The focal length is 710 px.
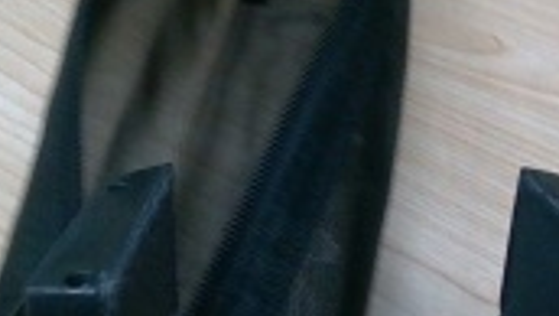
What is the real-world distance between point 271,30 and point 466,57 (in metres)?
0.070

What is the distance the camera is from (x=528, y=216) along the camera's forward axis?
96 mm

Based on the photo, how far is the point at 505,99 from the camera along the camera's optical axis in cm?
23.9

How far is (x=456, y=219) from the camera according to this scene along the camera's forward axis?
0.679ft

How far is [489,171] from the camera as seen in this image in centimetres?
21.9

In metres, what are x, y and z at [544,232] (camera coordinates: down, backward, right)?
(0.010, -0.092, 0.034)

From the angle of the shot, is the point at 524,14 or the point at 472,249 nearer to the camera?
the point at 472,249

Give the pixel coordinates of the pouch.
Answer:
[235, 128]

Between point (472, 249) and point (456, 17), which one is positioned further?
point (456, 17)

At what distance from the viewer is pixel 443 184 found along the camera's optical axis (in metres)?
0.216

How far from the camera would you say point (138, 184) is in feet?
0.310

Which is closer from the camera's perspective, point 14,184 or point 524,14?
point 14,184

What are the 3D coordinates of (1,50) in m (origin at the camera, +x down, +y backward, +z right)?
(-0.040, -0.265, -0.104)

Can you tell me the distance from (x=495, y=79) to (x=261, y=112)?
0.082 metres

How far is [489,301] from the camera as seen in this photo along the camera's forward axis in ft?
0.620

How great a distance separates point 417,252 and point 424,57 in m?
0.083

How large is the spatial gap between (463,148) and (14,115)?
0.150 metres

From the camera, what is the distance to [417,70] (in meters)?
0.249
